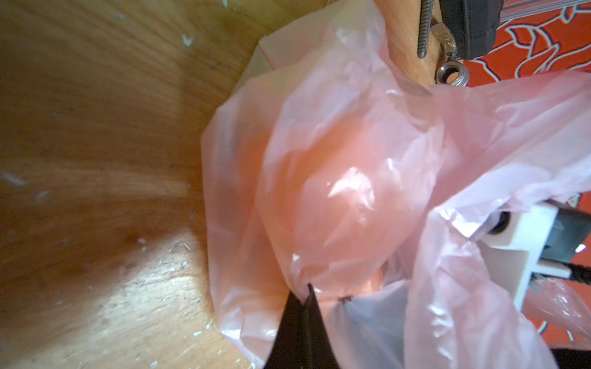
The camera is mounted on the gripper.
Question: I need the actual distance from point 110,144 to point 60,319, not the on-screen one.
Answer: Between point 110,144 and point 60,319, the distance is 6.3 cm.

Question: I need the actual distance from point 218,321 to point 228,22, not the on-screen one.
Answer: Between point 218,321 and point 228,22, the distance is 15.1 cm.

Question: I need the actual distance from point 214,55 to point 169,314, not the on-screen one.
Answer: Between point 214,55 and point 169,314, the distance is 12.3 cm.

Question: Is the separation between point 524,257 and the camera under 6 cm?
Answer: No

Question: Identify whichever of point 214,55 and point 110,144 lies farther from the camera.
Answer: For point 214,55 versus point 110,144, the deeper object is point 214,55.

Question: I wonder if point 228,22 is further away from the camera than point 60,319.
Answer: Yes

Question: What depth does the camera see point 218,321 at?
Answer: In camera coordinates, point 218,321 has a depth of 12.0 cm.

Question: Checking: how far is point 169,314 from my camera right now?
Answer: In camera coordinates, point 169,314 has a depth of 10.5 cm.

